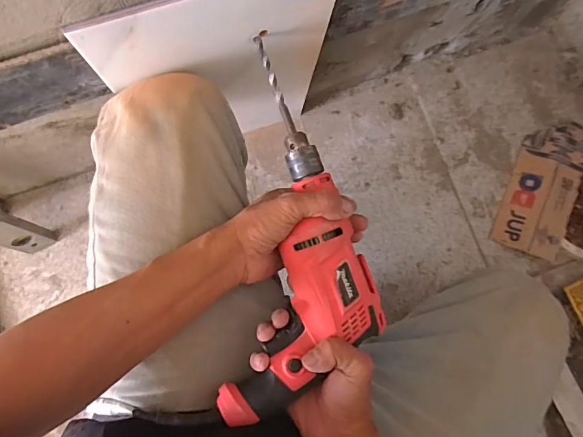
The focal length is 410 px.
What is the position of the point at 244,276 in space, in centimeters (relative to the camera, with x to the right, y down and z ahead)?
(-4.4, 5.3, 38.2)

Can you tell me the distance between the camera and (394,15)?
528mm

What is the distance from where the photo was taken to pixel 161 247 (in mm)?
378

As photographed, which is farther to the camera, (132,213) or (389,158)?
(389,158)

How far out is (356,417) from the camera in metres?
0.374

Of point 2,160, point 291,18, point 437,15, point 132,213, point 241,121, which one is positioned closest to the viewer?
point 132,213

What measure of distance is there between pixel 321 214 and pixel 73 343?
225mm

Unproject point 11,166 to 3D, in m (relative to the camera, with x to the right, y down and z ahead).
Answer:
(-0.394, -0.074, 0.547)

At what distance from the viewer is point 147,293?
1.081 ft

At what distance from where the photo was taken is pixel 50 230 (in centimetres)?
66.2

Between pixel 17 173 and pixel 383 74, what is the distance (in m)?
0.622

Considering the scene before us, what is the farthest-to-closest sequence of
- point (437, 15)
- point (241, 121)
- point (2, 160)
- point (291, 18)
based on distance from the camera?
point (241, 121) > point (437, 15) > point (2, 160) > point (291, 18)

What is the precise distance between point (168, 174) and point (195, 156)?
0.103 feet

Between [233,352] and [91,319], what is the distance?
0.484 ft

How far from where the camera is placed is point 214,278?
361 mm

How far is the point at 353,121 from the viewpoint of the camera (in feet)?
2.421

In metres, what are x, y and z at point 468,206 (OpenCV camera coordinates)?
(0.303, -0.022, 0.739)

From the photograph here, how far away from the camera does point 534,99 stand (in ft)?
2.508

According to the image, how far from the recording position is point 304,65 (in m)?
0.526

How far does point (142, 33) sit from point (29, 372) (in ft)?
0.928

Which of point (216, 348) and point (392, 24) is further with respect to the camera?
point (392, 24)

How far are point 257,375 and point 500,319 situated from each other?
292 mm
